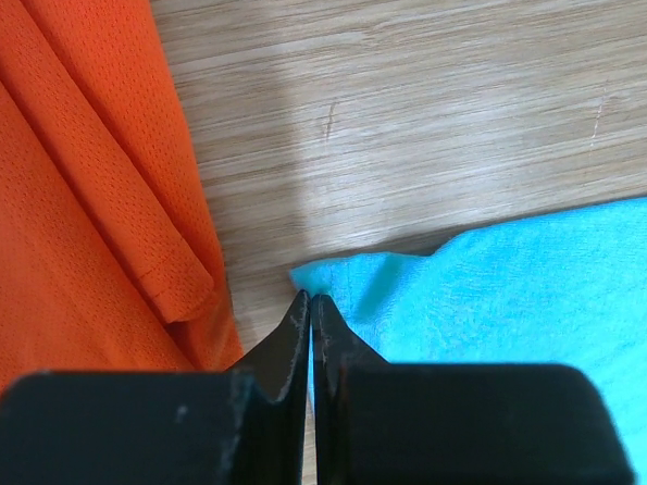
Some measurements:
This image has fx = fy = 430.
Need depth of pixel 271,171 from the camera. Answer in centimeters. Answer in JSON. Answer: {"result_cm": 13.2}
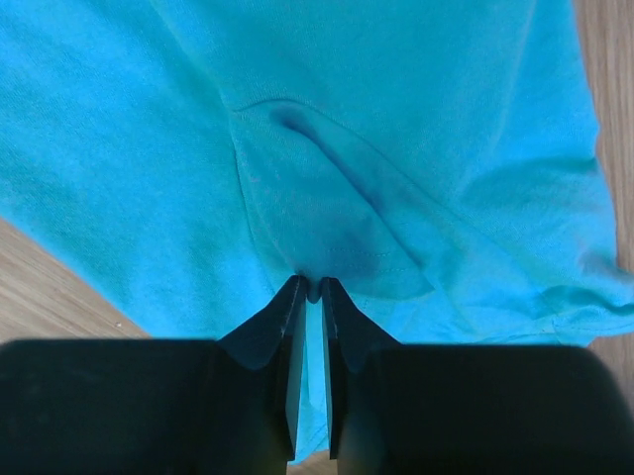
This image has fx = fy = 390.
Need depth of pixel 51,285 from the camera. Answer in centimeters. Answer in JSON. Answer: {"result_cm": 15.4}
